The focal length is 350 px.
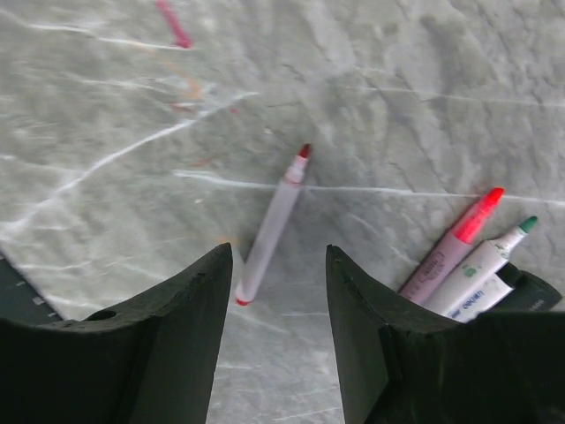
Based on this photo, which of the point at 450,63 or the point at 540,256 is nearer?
the point at 450,63

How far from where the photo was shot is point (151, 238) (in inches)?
6.42

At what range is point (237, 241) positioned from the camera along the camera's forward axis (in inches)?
6.40

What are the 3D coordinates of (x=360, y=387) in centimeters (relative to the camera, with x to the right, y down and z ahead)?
(1.6, 3.8, 7.5)

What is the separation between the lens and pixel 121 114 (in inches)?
5.23

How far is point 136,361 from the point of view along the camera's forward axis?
0.061 m

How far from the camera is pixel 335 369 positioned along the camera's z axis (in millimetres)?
210

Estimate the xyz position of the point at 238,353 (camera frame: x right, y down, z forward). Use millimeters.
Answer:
(-30, 85, 205)

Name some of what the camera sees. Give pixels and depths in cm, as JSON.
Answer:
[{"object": "slim white pen", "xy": [272, 225], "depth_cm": 15.7}, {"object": "green-tipped pen", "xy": [490, 256], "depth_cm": 15.3}, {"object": "pink highlighter", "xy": [455, 238], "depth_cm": 15.0}]

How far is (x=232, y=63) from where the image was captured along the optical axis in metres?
0.122

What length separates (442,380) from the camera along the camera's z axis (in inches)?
1.65

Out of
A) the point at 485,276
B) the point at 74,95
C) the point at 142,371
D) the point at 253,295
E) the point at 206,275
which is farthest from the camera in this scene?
the point at 253,295

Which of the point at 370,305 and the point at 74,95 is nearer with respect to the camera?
the point at 370,305

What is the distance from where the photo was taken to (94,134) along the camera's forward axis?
138 mm

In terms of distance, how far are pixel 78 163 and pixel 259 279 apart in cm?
9.6

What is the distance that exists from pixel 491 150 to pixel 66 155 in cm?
17.2

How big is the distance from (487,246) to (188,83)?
143mm

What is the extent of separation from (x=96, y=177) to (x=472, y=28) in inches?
6.09
